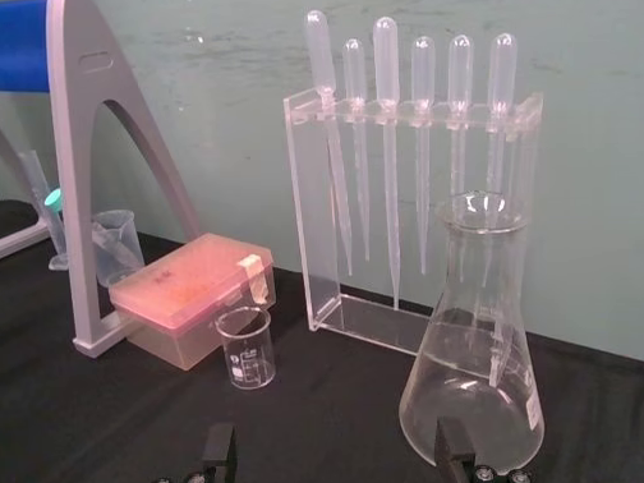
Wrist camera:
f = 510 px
1. Which of pixel x=78, y=28 or pixel x=107, y=224 is the shorter distance from the camera?
pixel x=78, y=28
2. distance camera pixel x=74, y=427
Answer in inches.
approximately 13.5 inches
3. What's the range from the camera to pixel x=551, y=376? Answer in inches.
approximately 13.7 inches
4. Could you figure out which of pixel x=446, y=9 and pixel x=497, y=329 is farther away?
pixel x=446, y=9
5. Can you tell how far pixel x=415, y=424 is from the camera? Answer in inches.
approximately 11.9 inches
